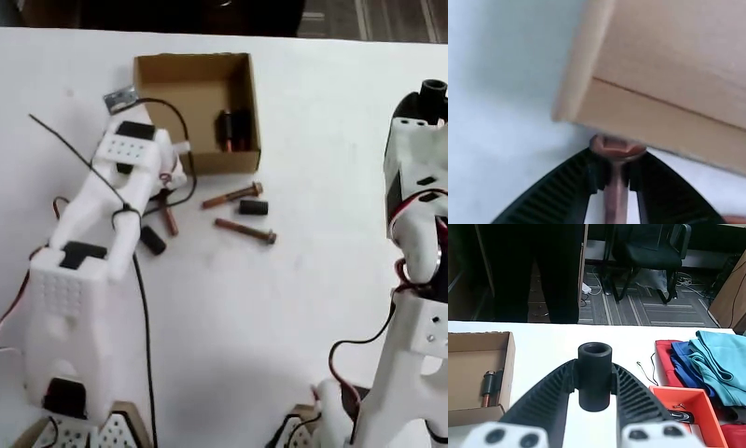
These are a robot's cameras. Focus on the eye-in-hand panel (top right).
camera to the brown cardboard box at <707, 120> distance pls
About 5.2 in

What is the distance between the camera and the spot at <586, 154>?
About 4.9 in

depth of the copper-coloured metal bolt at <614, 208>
About 5.1 in

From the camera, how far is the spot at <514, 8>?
About 4.8 in

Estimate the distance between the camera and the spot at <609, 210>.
About 5.2 in

